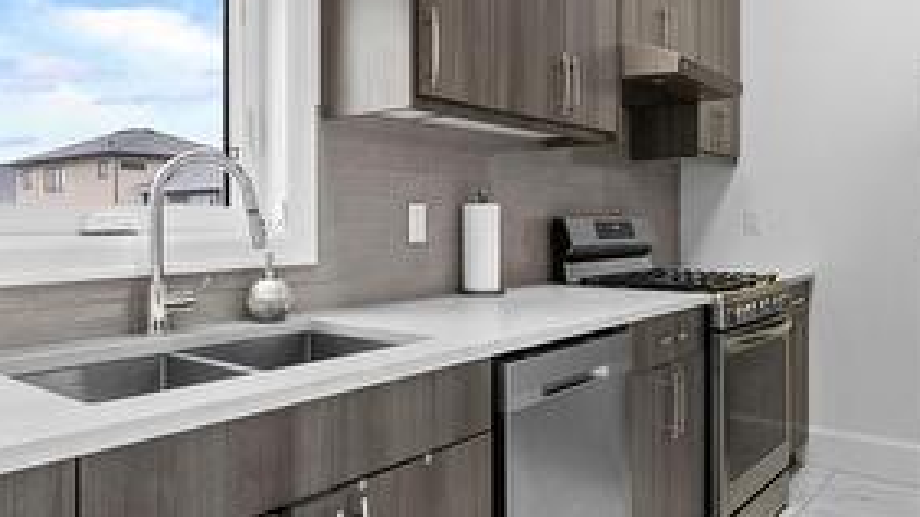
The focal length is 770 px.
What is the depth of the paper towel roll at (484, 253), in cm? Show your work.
Edges: (482, 199), (482, 294)
True span ≈ 30.3 cm
Apparent span = 294 - 199 = 95 px
Distance = focal length × true span / apparent span = 770 × 30.3 / 95 = 245.6 cm
